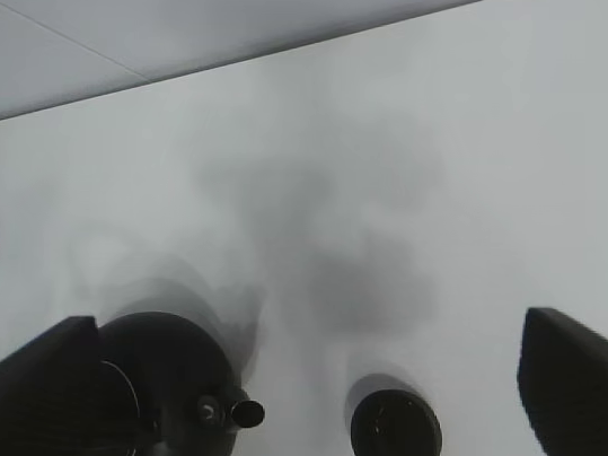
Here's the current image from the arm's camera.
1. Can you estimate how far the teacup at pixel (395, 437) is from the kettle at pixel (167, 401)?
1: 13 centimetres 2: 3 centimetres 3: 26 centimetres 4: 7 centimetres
1: 13 centimetres
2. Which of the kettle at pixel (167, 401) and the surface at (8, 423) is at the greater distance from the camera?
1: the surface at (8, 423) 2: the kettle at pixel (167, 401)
2: the kettle at pixel (167, 401)
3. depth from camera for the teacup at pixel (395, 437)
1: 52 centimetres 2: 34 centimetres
2: 34 centimetres
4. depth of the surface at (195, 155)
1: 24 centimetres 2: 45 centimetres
2: 45 centimetres
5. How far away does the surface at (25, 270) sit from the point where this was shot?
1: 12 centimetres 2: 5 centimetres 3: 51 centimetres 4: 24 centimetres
3: 51 centimetres
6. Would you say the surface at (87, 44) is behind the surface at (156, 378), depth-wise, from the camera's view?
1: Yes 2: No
1: Yes
